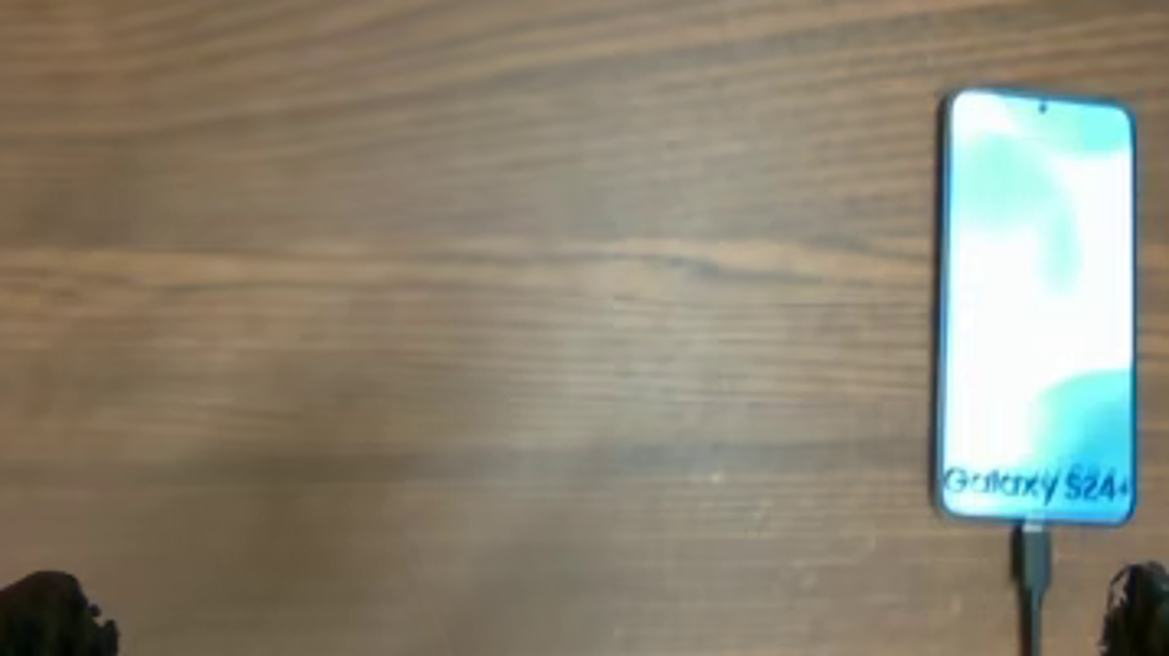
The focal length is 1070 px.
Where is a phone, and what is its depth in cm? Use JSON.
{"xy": [1040, 148], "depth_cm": 39.9}
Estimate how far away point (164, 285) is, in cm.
36.5
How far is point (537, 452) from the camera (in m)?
0.371
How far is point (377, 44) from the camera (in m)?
0.385
